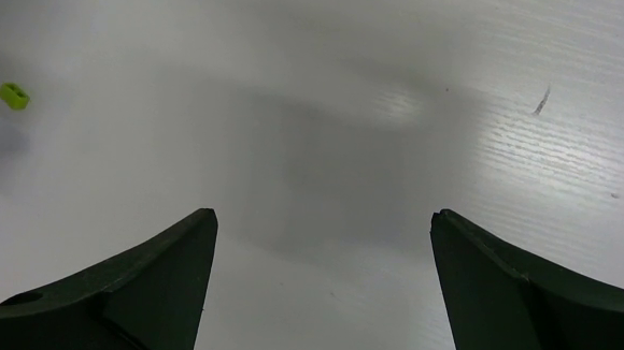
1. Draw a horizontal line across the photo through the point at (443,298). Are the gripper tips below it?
no
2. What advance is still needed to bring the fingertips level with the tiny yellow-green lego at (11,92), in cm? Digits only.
12.8
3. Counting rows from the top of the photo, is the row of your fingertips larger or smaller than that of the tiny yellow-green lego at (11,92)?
larger
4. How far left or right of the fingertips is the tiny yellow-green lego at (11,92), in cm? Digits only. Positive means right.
-20.1
